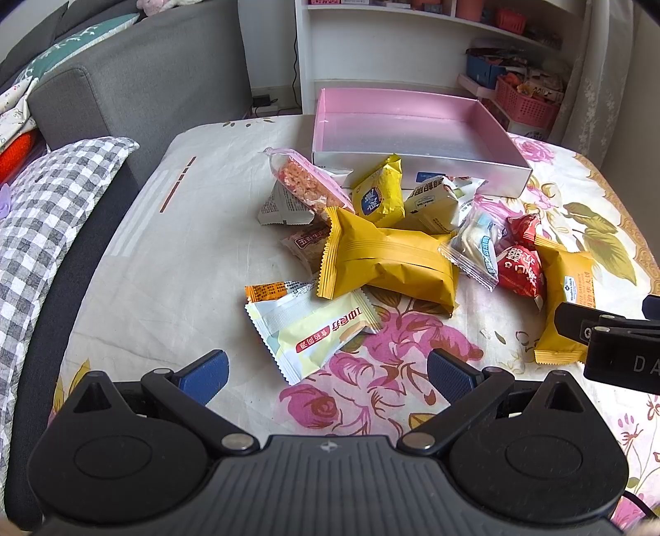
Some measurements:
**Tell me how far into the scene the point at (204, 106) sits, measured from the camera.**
65.5 cm

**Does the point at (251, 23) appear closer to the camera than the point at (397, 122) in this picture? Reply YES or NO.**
NO

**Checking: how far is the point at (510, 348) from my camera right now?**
20.9 cm

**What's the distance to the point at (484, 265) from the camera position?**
21.0 cm

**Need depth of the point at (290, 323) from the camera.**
20.5 cm

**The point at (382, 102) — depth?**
40.4 cm

